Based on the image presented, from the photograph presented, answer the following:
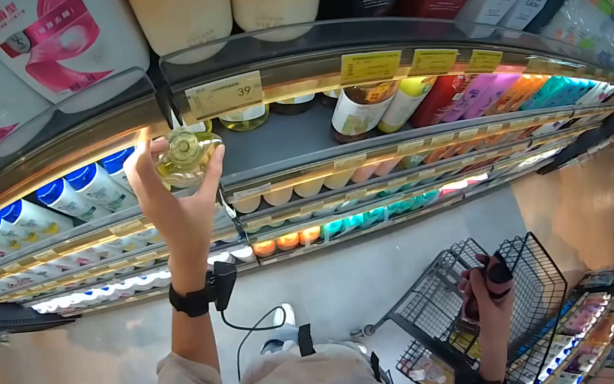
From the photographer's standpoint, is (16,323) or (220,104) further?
(16,323)

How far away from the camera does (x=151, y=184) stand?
26.2 centimetres

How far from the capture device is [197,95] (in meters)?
0.229

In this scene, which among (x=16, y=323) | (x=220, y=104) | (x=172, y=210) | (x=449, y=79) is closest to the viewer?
(x=220, y=104)

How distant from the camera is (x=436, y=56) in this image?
27.6 centimetres

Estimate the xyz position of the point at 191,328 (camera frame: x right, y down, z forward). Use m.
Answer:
(-0.147, 0.174, 0.326)

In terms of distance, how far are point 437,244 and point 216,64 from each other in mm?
1738

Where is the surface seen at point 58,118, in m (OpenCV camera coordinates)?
(-0.231, -0.078, 0.197)

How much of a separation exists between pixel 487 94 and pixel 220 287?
1.921 ft

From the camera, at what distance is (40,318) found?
0.937 m

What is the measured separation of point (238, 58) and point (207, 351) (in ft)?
1.210

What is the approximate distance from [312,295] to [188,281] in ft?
4.138

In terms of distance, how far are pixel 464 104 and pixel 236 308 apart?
1.449 metres

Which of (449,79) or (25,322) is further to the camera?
(25,322)

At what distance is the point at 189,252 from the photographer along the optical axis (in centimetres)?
30.7

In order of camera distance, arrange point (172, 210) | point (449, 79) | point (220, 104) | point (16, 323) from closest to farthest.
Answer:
point (220, 104) → point (172, 210) → point (449, 79) → point (16, 323)

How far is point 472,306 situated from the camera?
36.7 centimetres

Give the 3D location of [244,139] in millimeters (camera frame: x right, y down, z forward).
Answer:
(-116, -100, 533)

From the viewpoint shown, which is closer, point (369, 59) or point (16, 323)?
point (369, 59)

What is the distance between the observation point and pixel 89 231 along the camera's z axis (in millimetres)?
425

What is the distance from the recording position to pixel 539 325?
834 mm

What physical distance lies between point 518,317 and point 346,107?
1134mm

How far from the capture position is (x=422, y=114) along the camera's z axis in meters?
0.508
